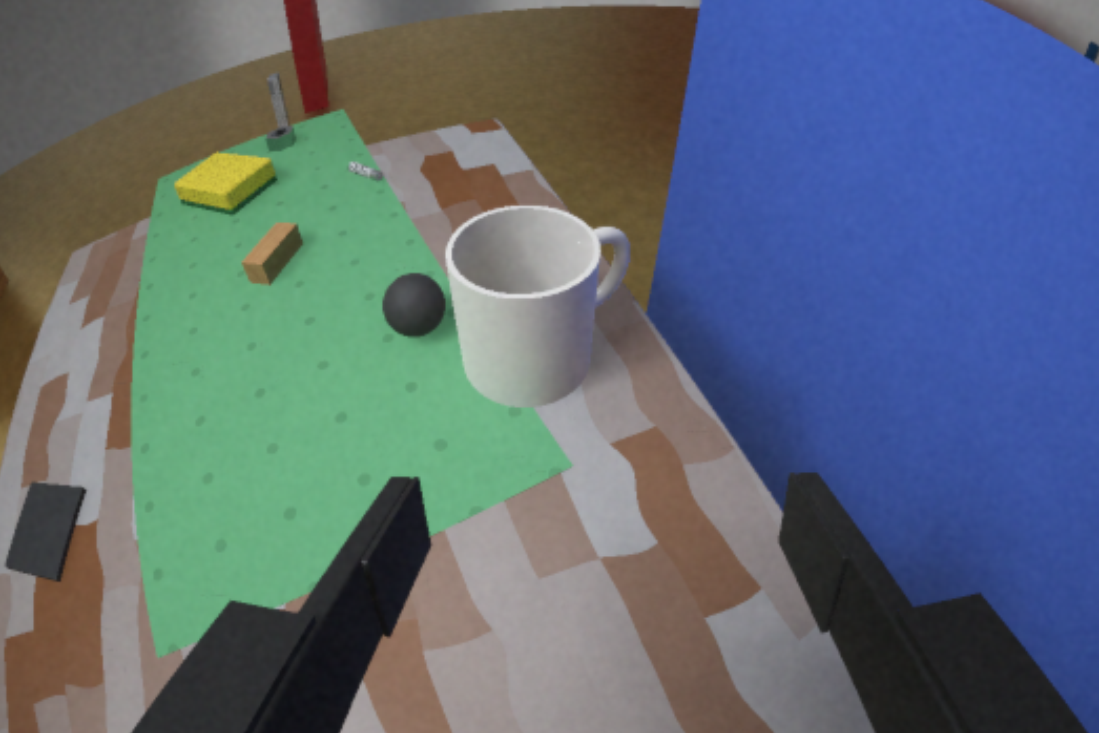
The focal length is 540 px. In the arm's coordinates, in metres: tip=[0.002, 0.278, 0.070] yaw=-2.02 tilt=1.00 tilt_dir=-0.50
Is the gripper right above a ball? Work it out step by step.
Ball: pixel (415, 305)
Spot straight below the gripper: (577, 650)
Gap right in the picture ≈ -0.103 m
Gap up in the picture ≈ 0.184 m
Picture right, in the arm's axes = (cos(yaw), sin(yaw)) = (cos(-2.02), sin(-2.02)) = (-0.434, -0.901)
Picture up, in the arm's axes = (-sin(yaw), cos(yaw)) = (0.901, -0.434)
Move = gap right × picture right + gap up × picture up = -0.103 × (-0.434, -0.901) + 0.184 × (0.901, -0.434) = (0.210, 0.013) m
Target = tip + move = (0.002, 0.278) + (0.210, 0.013) = (0.212, 0.291) m
Length of the move = √(0.210² + 0.013²) = 0.210 m
Lined up (within 0.02 m)? 0.210 ≥ 0.02, so no
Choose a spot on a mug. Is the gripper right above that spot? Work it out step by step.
Mug: pixel (528, 330)
Spot straight below the gripper: (577, 650)
Gap right in the picture ≈ -0.030 m
Gap up in the picture ≈ 0.138 m
Picture right, in the arm's axes = (cos(yaw), sin(yaw)) = (cos(-2.02), sin(-2.02)) = (-0.434, -0.901)
Picture up, in the arm's axes = (-sin(yaw), cos(yaw)) = (0.901, -0.434)
Move = gap right × picture right + gap up × picture up = -0.030 × (-0.434, -0.901) + 0.138 × (0.901, -0.434) = (0.137, -0.033) m
Target = tip + move = (0.002, 0.278) + (0.137, -0.033) = (0.139, 0.245) m
Length of the move = √(0.137² + (-0.033)²) = 0.141 m
Lined up (within 0.02 m)? 0.141 ≥ 0.02, so no
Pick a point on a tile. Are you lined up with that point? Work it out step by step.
Tile: pixel (45, 530)
Spot straight below the gripper: (577, 650)
Gap right in the picture ≈ -0.355 m
Gap up in the picture ≈ 0.011 m
Picture right, in the arm's axes = (cos(yaw), sin(yaw)) = (cos(-2.02), sin(-2.02)) = (-0.434, -0.901)
Picture up, in the arm's axes = (-sin(yaw), cos(yaw)) = (0.901, -0.434)
Move = gap right × picture right + gap up × picture up = -0.355 × (-0.434, -0.901) + 0.011 × (0.901, -0.434) = (0.164, 0.315) m
Target = tip + move = (0.002, 0.278) + (0.164, 0.315) = (0.166, 0.593) m
Length of the move = √(0.164² + 0.315²) = 0.355 m
Lined up (within 0.02 m)? 0.355 ≥ 0.02, so no
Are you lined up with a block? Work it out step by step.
Block: pixel (272, 253)
Spot straight below the gripper: (577, 650)
Gap right in the picture ≈ -0.245 m
Gap up in the picture ≈ 0.256 m
Picture right, in the arm's axes = (cos(yaw), sin(yaw)) = (cos(-2.02), sin(-2.02)) = (-0.434, -0.901)
Picture up, in the arm's axes = (-sin(yaw), cos(yaw)) = (0.901, -0.434)
Move = gap right × picture right + gap up × picture up = -0.245 × (-0.434, -0.901) + 0.256 × (0.901, -0.434) = (0.337, 0.110) m
Target = tip + move = (0.002, 0.278) + (0.337, 0.110) = (0.339, 0.388) m
Length of the move = √(0.337² + 0.110²) = 0.354 m
Lined up (within 0.02 m)? 0.354 ≥ 0.02, so no
